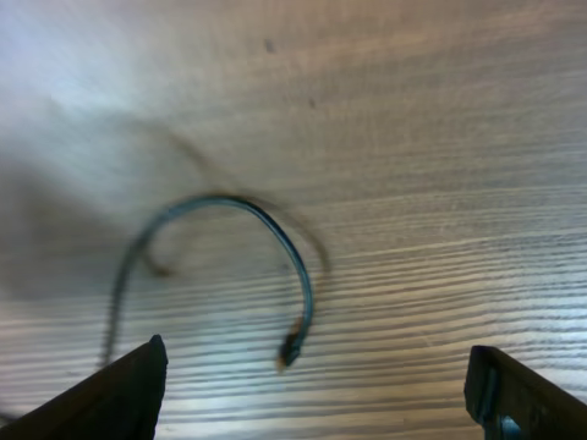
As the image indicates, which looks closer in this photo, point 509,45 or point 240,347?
point 509,45

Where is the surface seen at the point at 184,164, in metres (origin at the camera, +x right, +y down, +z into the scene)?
(-0.072, -0.037, 0.267)

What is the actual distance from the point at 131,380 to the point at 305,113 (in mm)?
197

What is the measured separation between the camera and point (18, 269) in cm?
30.9

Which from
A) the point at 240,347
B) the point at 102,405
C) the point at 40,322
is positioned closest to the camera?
the point at 102,405

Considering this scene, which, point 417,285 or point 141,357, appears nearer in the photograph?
point 141,357

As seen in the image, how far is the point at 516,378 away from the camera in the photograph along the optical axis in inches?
2.89

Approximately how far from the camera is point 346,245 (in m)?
0.26

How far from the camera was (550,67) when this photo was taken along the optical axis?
0.22 m

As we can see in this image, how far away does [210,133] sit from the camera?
25.9 centimetres

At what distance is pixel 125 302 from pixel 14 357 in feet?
0.38

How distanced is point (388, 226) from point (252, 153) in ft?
0.33

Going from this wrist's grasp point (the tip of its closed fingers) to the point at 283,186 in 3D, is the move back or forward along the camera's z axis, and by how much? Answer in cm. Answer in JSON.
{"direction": "forward", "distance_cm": 16.6}

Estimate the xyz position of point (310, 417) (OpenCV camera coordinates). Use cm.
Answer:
(1.3, 15.2, 30.5)

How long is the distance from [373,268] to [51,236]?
0.23 meters

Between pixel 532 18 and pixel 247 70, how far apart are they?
0.17 metres

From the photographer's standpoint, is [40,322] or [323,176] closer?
[323,176]

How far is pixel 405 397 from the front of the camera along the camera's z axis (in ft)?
0.94

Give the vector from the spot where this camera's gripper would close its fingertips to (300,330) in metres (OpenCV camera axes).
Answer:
(-0.001, 0.045, 0.191)

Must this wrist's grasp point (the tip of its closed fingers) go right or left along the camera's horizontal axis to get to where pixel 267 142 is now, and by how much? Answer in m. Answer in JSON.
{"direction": "left", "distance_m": 0.023}

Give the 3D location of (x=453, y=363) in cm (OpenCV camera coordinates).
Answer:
(11.4, 10.3, 27.4)

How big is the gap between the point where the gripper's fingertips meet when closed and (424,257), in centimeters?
18.2

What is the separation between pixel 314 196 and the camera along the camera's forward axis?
25.9cm

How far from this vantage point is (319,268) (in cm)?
27.1

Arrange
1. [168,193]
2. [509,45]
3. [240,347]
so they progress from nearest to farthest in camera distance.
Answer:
1. [509,45]
2. [168,193]
3. [240,347]

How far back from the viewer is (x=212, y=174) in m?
0.27

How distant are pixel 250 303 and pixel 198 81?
0.503 feet
